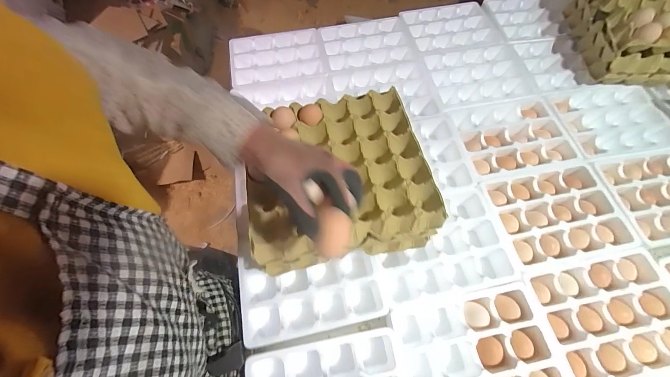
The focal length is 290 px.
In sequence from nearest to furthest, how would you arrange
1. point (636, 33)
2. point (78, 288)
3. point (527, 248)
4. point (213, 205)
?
1. point (78, 288)
2. point (527, 248)
3. point (636, 33)
4. point (213, 205)

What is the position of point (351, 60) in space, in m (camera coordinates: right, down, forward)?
(0.042, -0.327, 0.741)

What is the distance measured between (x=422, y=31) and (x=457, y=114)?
11.38 inches

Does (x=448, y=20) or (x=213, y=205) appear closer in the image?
(x=448, y=20)

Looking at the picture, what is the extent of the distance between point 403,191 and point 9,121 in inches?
16.41

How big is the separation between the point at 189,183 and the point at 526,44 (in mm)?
1579

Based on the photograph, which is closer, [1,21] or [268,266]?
[1,21]

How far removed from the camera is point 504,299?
52.4 centimetres

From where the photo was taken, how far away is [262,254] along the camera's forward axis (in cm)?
41.0

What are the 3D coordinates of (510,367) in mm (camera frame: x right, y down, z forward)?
(275, 281, 454)

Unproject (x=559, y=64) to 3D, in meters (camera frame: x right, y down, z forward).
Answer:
(0.583, -0.322, 0.751)

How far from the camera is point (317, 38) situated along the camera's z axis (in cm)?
77.9

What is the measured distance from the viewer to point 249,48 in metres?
0.771

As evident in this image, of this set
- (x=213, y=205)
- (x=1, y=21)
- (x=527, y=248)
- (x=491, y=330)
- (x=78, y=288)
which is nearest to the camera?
(x=78, y=288)

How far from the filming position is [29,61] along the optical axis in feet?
0.723

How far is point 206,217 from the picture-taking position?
1526 millimetres

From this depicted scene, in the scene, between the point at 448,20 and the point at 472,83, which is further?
the point at 448,20

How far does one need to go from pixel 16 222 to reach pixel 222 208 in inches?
55.56

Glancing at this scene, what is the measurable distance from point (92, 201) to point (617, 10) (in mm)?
1039

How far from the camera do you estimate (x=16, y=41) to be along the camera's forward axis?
21.7 cm

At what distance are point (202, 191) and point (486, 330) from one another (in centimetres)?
148.7

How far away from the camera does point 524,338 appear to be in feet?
1.585

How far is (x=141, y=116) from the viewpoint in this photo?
12.99 inches
